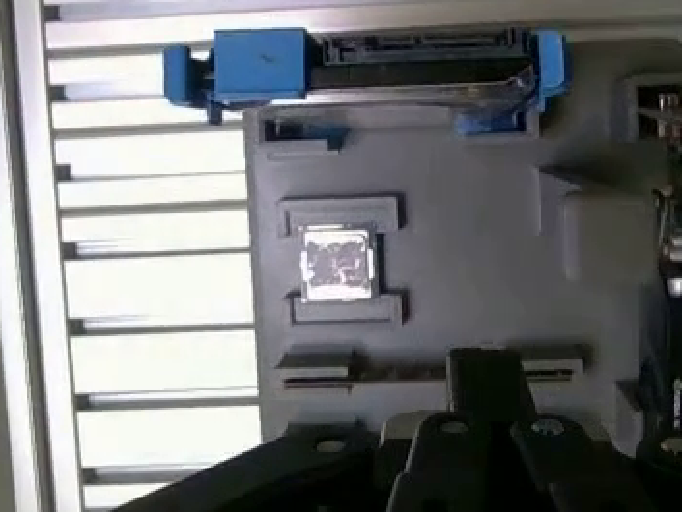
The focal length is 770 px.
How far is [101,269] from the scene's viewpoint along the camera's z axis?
40.2 centimetres

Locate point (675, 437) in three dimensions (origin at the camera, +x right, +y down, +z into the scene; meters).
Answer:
(0.052, 0.029, 0.117)

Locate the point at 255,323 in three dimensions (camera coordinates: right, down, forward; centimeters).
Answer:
(-4.1, 3.2, 38.8)

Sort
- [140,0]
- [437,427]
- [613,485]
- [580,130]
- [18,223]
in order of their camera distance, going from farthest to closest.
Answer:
1. [18,223]
2. [140,0]
3. [580,130]
4. [437,427]
5. [613,485]

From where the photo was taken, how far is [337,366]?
36.6 cm

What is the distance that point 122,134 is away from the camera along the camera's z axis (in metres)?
0.389

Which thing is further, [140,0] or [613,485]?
[140,0]

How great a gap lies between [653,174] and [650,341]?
3.26 inches

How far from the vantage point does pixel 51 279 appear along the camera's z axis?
405mm

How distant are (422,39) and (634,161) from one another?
0.179 meters

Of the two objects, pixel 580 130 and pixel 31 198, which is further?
pixel 31 198

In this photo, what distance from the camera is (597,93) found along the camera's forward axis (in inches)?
13.68

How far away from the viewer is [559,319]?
0.366 meters

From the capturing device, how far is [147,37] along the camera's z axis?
380 mm

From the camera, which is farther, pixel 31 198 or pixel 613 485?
pixel 31 198

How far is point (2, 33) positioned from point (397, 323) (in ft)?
0.790

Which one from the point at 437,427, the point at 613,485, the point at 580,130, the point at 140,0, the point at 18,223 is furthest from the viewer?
the point at 18,223

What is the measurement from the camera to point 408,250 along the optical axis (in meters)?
0.370

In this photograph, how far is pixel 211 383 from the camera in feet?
1.324

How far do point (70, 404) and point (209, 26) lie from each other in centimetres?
20.5

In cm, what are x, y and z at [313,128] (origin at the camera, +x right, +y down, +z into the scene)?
(-1.2, -5.7, 34.1)

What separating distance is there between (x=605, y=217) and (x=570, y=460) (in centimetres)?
13.2

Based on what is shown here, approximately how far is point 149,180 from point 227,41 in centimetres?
18.6
